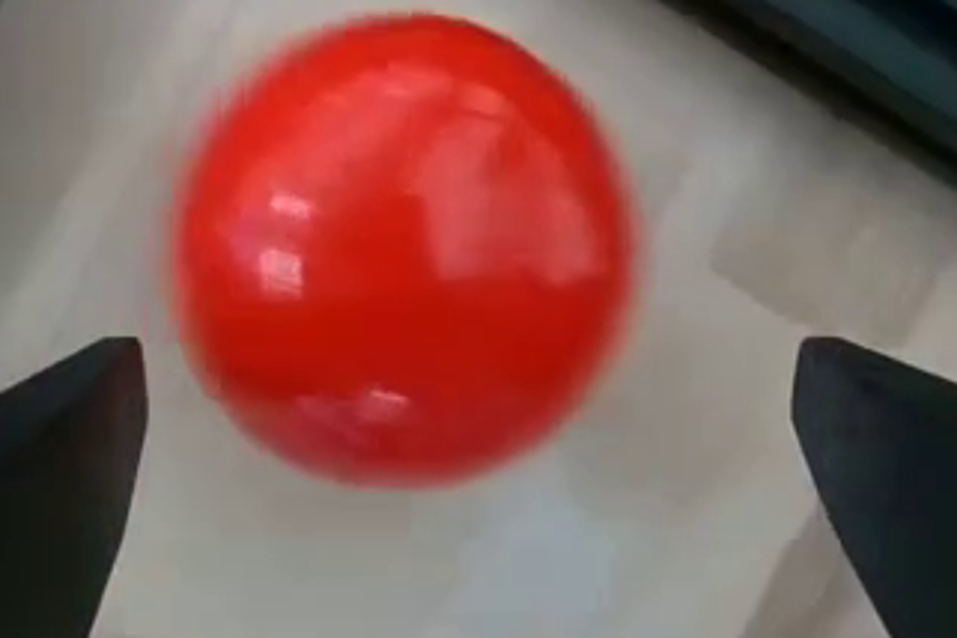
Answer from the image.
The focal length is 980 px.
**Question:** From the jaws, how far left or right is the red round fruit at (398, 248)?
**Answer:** left by 12 mm

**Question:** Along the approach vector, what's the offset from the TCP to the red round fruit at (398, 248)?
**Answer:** 10 mm

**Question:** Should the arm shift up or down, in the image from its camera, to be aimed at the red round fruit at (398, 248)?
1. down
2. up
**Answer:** 2.

